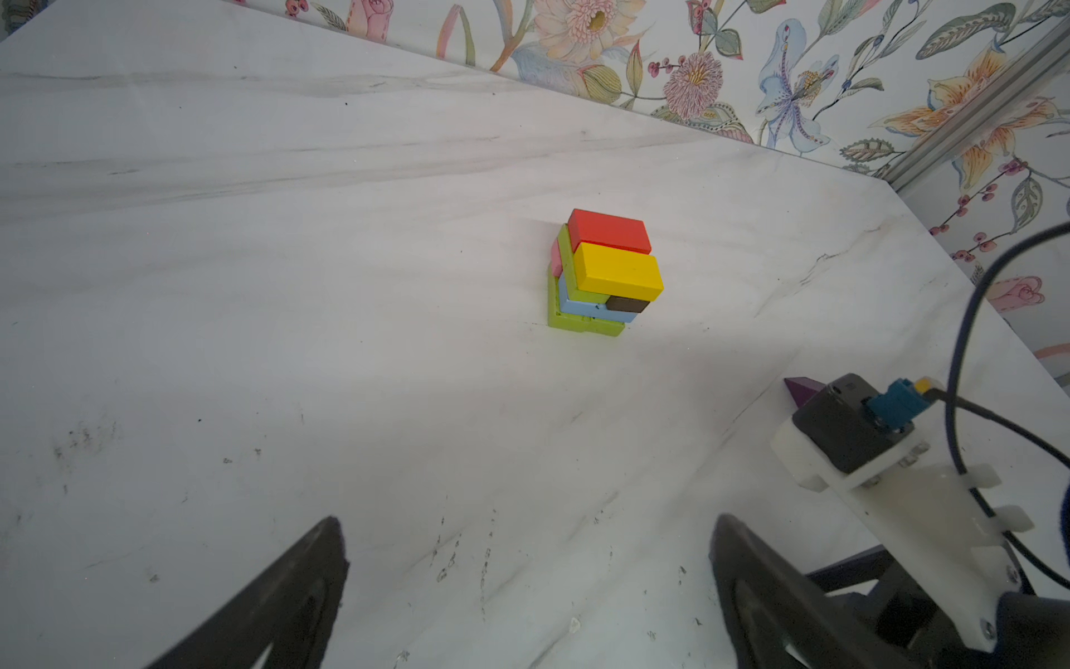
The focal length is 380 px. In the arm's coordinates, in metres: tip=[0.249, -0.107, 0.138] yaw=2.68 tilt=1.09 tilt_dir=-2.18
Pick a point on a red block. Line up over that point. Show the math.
Red block: pixel (596, 228)
Where the gripper would land: (458, 574)
Gap right in the image ≈ 0.075 m
Gap up in the image ≈ 0.202 m
Image right, in the arm's axes = (cos(yaw), sin(yaw)) = (cos(2.68), sin(2.68)) = (-0.895, 0.445)
Image up, in the arm's axes = (-sin(yaw), cos(yaw)) = (-0.445, -0.895)
Move = gap right × image right + gap up × image up = 0.075 × (-0.895, 0.445) + 0.202 × (-0.445, -0.895) = (-0.157, -0.147) m
New position = tip + move = (0.249, -0.107) + (-0.157, -0.147) = (0.092, -0.254) m
Length of the move = √((-0.157)² + (-0.147)²) = 0.215 m
Lined up before the move (within 0.02 m)? 0.215 ≥ 0.02, so no
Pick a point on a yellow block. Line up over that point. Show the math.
Yellow block: pixel (622, 272)
Where the gripper would land: (458, 574)
Gap right in the image ≈ 0.089 m
Gap up in the image ≈ 0.166 m
Image right, in the arm's axes = (cos(yaw), sin(yaw)) = (cos(2.68), sin(2.68)) = (-0.895, 0.445)
Image up, in the arm's axes = (-sin(yaw), cos(yaw)) = (-0.445, -0.895)
Move = gap right × image right + gap up × image up = 0.089 × (-0.895, 0.445) + 0.166 × (-0.445, -0.895) = (-0.154, -0.109) m
New position = tip + move = (0.249, -0.107) + (-0.154, -0.109) = (0.095, -0.216) m
Length of the move = √((-0.154)² + (-0.109)²) = 0.189 m
Lined up before the move (within 0.02 m)? 0.189 ≥ 0.02, so no
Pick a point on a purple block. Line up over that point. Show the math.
Purple block: pixel (797, 382)
Where the gripper would land: (458, 574)
Gap right in the image ≈ 0.283 m
Gap up in the image ≈ 0.135 m
Image right, in the arm's axes = (cos(yaw), sin(yaw)) = (cos(2.68), sin(2.68)) = (-0.895, 0.445)
Image up, in the arm's axes = (-sin(yaw), cos(yaw)) = (-0.445, -0.895)
Move = gap right × image right + gap up × image up = 0.283 × (-0.895, 0.445) + 0.135 × (-0.445, -0.895) = (-0.313, 0.005) m
New position = tip + move = (0.249, -0.107) + (-0.313, 0.005) = (-0.064, -0.102) m
Length of the move = √((-0.313)² + 0.005²) = 0.313 m
Lined up before the move (within 0.02 m)? 0.313 ≥ 0.02, so no
